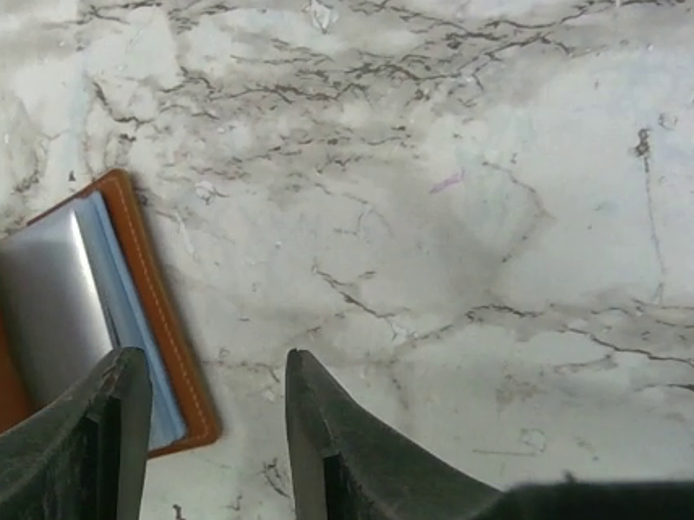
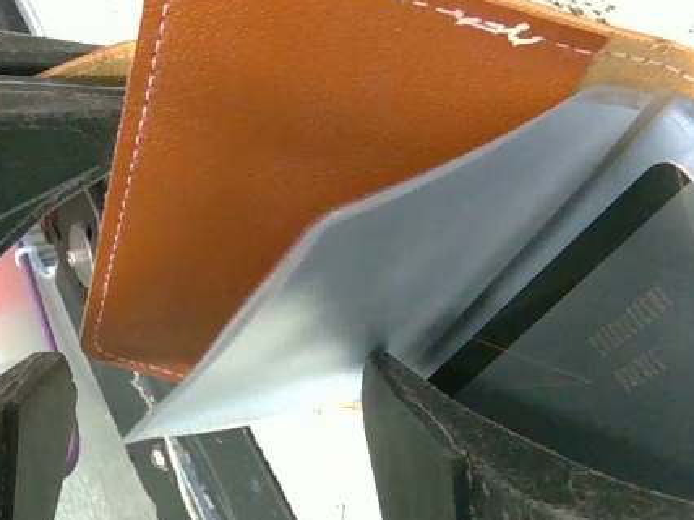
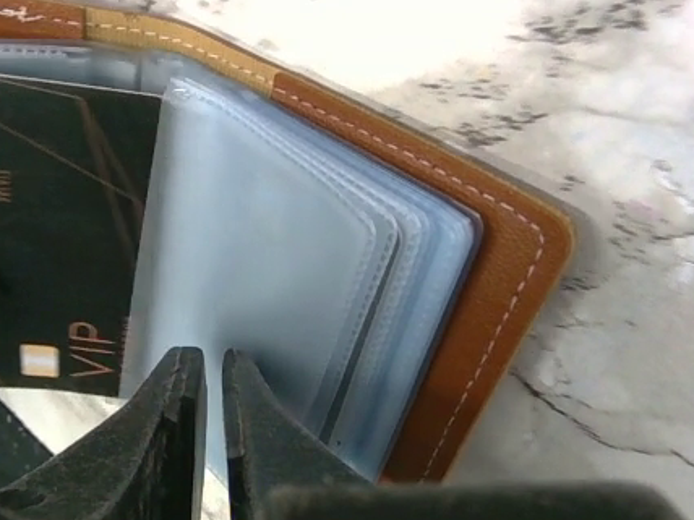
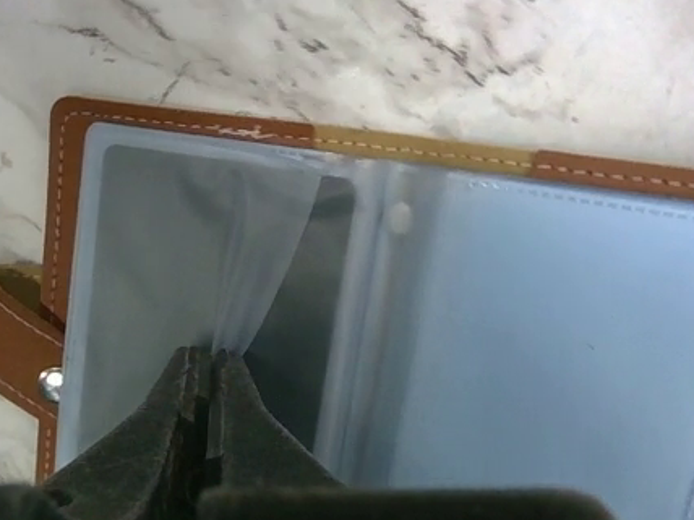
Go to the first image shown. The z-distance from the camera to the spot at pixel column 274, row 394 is 236 millimetres.
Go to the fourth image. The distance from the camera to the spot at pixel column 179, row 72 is 149 millimetres.
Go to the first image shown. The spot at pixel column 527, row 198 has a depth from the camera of 203 millimetres.
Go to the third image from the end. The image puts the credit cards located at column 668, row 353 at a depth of 116 millimetres.
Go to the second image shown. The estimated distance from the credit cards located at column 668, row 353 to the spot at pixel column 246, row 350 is 68 millimetres.
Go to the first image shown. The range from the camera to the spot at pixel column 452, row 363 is 214 millimetres.
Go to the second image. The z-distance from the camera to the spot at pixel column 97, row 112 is 127 millimetres.
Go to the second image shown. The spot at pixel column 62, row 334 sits 401 millimetres from the camera.
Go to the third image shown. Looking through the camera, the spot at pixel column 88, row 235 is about 145 millimetres away.
